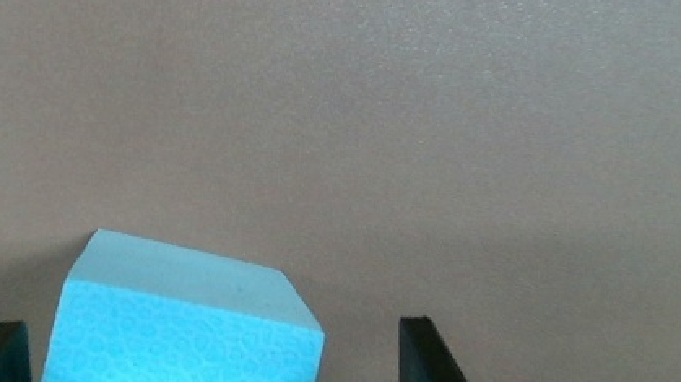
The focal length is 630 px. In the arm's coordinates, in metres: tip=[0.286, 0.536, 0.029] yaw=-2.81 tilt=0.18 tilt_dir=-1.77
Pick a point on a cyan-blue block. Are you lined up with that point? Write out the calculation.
Cyan-blue block: at (184, 356)
Going straight down, the gripper lands at: (217, 327)
Offset right in the picture ≈ -0.007 m
Offset up in the picture ≈ 0.004 m
Picture right, in the arm's axes = (cos(yaw), sin(yaw)) = (cos(-2.81), sin(-2.81)) = (-0.946, -0.326)
Picture up, in the arm's axes = (-sin(yaw), cos(yaw)) = (0.326, -0.946)
Move = offset right × picture right + offset up × picture up = -0.007 × (-0.946, -0.326) + 0.004 × (0.326, -0.946) = (0.008, -0.002) m
New position = tip + move = (0.286, 0.536) + (0.008, -0.002) = (0.294, 0.534) m
Length of the move = √(0.008² + (-0.002)²) = 0.008 m
Lined up (within 0.02 m)? 0.008 < 0.02, so yes
